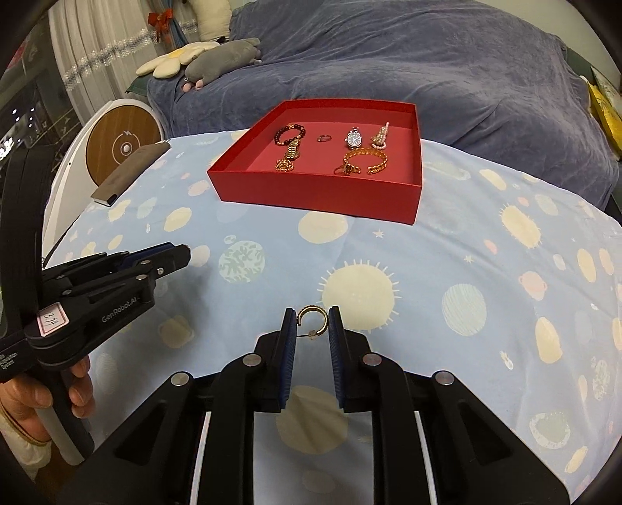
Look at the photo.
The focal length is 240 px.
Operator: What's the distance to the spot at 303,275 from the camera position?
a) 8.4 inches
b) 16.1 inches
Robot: a) 8.4 inches
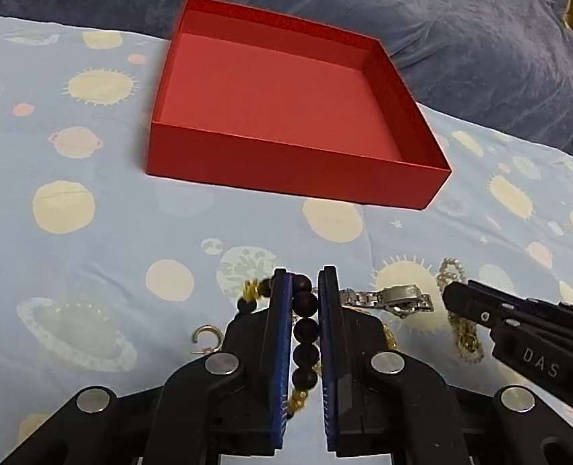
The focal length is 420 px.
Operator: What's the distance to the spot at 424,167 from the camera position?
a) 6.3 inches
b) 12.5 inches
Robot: b) 12.5 inches
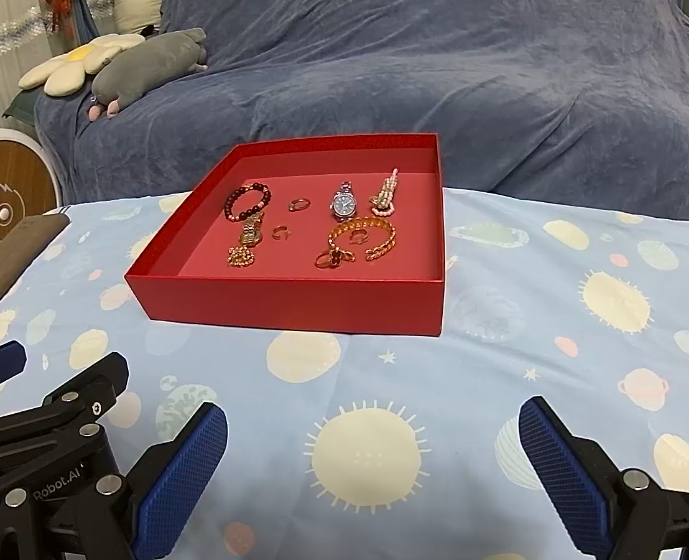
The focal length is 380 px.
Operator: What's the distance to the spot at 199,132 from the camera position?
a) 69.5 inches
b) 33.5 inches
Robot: b) 33.5 inches
